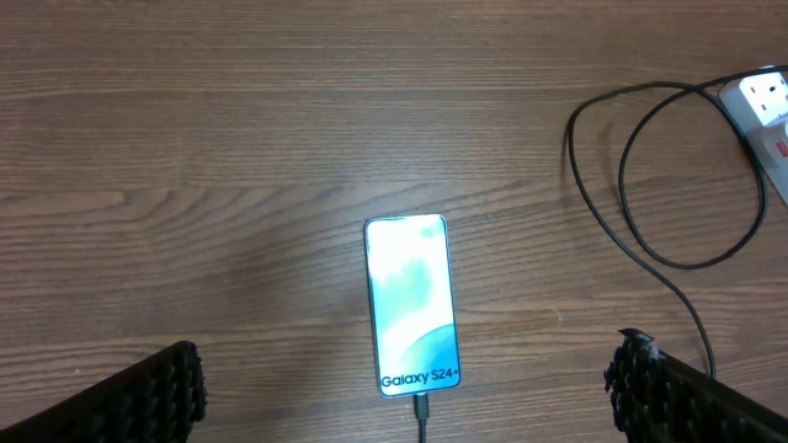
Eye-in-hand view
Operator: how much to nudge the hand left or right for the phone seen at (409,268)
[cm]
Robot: Right by 1.3cm.
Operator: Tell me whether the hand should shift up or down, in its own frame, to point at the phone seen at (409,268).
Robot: Down.
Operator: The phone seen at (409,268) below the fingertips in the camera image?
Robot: No.
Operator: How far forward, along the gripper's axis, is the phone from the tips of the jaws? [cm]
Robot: 23.8cm.
